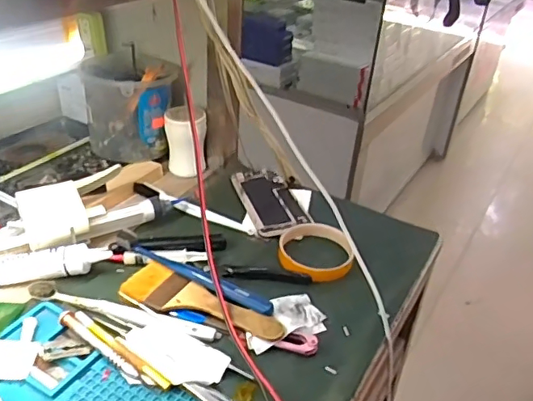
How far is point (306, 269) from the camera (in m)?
0.565
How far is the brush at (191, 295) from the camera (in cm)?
49.3
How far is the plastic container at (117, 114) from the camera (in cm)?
70.9
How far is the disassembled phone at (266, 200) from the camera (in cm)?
66.9
